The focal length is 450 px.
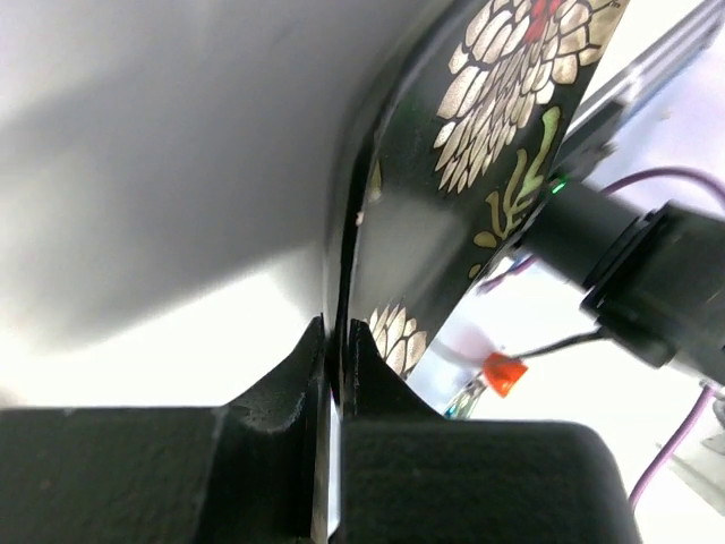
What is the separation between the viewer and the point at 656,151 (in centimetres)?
52.9

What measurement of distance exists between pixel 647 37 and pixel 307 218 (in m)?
0.289

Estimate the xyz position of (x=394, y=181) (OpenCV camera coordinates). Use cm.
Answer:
(1.0, -2.8, 13.4)

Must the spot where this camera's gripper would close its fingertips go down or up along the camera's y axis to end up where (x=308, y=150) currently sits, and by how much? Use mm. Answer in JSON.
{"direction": "up", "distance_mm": 55}

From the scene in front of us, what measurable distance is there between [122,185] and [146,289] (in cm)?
3.4

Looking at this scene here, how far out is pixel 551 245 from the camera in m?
0.291

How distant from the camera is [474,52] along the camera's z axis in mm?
132

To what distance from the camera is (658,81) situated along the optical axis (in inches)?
14.96

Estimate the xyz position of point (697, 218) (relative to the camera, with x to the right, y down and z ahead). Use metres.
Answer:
(0.190, -0.032, 0.248)

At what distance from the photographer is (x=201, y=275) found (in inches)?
5.27

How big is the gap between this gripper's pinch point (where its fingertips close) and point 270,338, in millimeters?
49

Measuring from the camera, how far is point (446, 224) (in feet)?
0.630

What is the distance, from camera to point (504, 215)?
0.252 m

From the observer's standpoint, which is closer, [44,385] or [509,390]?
[44,385]

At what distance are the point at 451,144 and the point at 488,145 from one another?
3.7 cm

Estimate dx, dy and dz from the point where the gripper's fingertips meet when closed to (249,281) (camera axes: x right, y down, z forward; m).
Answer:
(-0.032, -0.015, 0.003)

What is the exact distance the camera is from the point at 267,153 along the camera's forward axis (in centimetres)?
12.3

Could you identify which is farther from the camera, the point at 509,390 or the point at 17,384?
the point at 509,390

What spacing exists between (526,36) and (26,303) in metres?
0.172

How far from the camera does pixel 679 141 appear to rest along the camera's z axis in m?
0.501

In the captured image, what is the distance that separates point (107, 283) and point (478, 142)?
13.7 cm

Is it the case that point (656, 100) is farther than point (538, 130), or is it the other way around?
point (656, 100)

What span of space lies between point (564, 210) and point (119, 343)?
264 mm

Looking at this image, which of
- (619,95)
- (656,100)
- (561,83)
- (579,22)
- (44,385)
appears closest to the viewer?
(44,385)

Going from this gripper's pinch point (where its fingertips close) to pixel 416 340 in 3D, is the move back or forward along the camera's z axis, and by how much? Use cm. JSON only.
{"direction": "forward", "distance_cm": 7.4}

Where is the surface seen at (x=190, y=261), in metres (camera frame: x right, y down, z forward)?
(-0.049, -0.004, 0.127)

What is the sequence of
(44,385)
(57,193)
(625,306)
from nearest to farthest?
1. (57,193)
2. (44,385)
3. (625,306)
